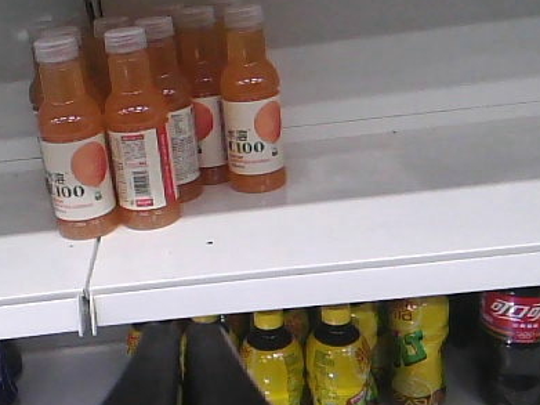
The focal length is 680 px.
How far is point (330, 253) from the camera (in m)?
0.609
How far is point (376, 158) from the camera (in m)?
0.809
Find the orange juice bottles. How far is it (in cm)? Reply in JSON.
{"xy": [144, 122], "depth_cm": 65.6}
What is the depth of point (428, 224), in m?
0.637
